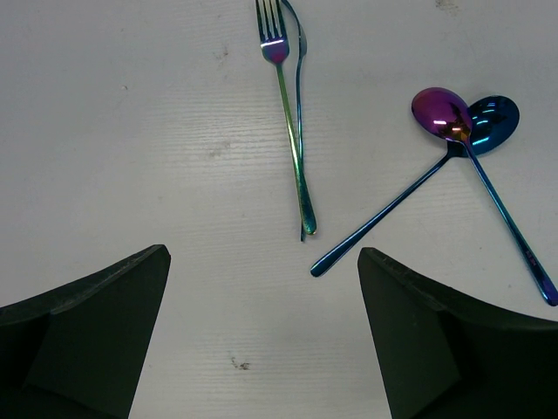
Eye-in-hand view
If this photo were mirrored left-to-right, would the purple spoon at column 438, row 109 appear on the right or left of the slim shiny blue metal fork at column 274, row 38?
Options: left | right
left
Starting at the slim shiny blue metal fork at column 274, row 38 and applying the offset to the purple spoon at column 438, row 109 twice, on which side of the purple spoon at column 438, row 109 do you land, left or right?
Options: right | left
right
